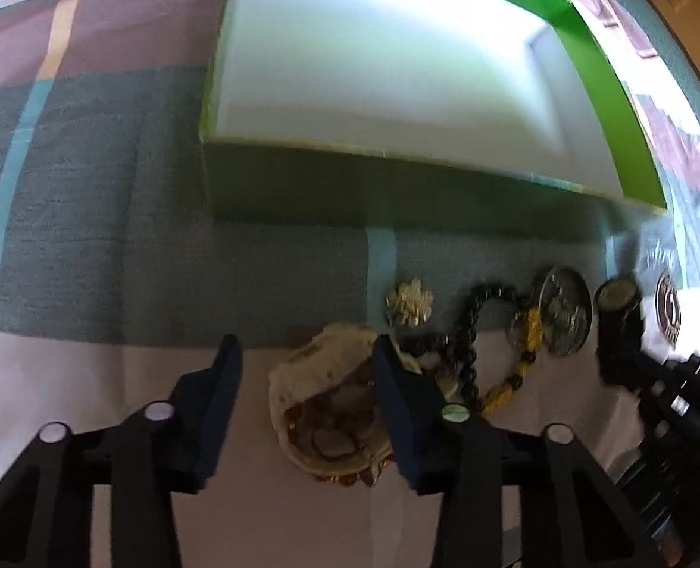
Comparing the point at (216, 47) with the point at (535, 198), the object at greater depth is the point at (535, 198).
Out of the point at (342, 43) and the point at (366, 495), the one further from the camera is the point at (342, 43).
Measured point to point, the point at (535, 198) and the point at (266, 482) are 176 millimetres apart.
